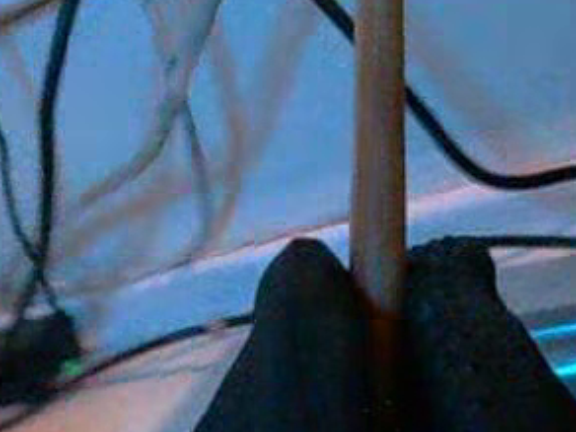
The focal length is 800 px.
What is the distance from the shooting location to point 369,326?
3.28 inches

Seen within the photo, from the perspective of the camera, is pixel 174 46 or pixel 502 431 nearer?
pixel 502 431

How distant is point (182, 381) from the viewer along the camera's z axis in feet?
1.30

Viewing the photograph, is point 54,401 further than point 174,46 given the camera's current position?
Yes

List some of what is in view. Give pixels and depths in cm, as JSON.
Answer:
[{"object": "chopsticks", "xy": [377, 10], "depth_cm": 9.6}]

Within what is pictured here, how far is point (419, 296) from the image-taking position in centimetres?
8.6

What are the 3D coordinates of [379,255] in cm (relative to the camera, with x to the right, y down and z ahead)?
(1.0, 0.4, 8.7)

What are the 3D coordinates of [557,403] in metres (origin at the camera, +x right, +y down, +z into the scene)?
(0.023, 0.016, 0.066)

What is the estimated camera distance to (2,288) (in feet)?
1.61

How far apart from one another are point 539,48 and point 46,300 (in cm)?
32.5

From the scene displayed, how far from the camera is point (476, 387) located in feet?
0.22

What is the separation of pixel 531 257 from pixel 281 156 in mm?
137

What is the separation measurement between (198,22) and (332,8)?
0.06m

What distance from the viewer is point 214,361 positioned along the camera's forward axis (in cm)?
40.4

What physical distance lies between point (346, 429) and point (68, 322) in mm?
442

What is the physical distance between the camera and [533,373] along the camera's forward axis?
0.227ft

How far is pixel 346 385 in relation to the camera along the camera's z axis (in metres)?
0.07
